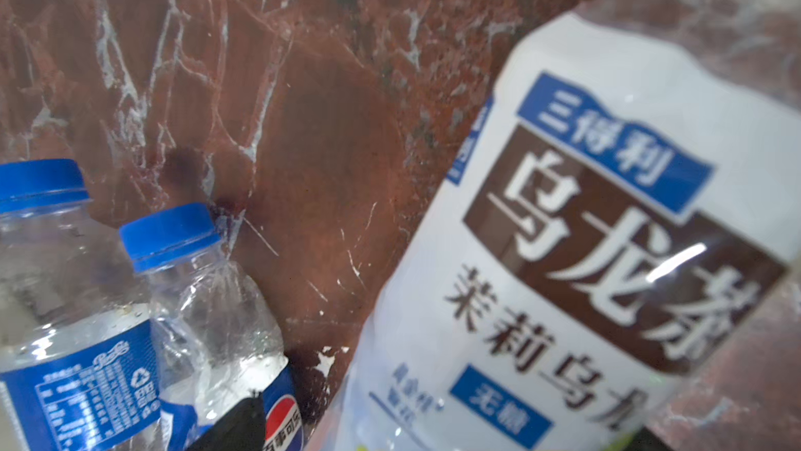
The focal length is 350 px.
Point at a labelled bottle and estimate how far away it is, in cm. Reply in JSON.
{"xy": [221, 354], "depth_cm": 13.1}
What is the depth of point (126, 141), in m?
0.162
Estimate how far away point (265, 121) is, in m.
0.135
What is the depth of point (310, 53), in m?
0.123
